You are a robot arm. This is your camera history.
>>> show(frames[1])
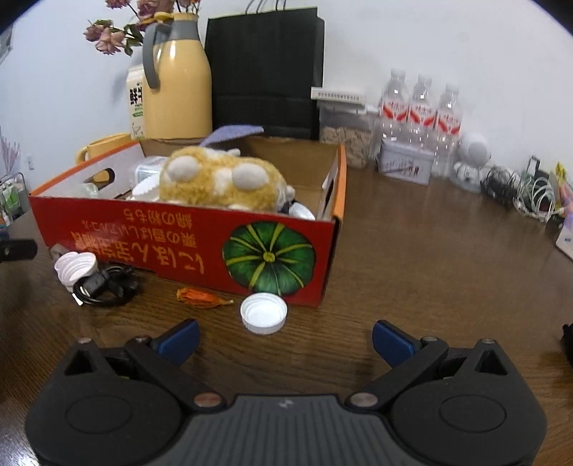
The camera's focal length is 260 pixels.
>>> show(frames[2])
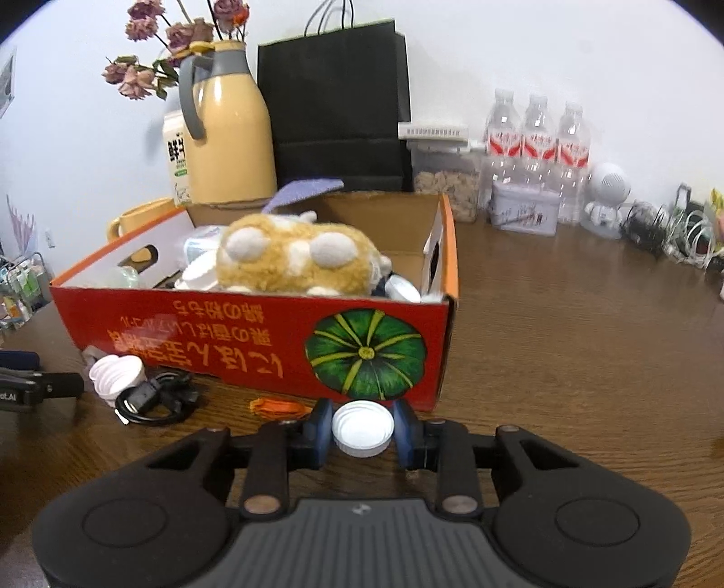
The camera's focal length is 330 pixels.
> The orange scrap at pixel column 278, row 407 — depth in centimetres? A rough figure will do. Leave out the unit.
17
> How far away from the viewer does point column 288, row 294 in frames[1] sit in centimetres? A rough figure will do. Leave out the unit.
18
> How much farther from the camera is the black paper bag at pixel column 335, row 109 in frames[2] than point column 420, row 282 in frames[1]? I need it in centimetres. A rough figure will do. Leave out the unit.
23
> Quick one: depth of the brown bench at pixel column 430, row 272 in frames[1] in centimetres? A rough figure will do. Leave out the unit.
23
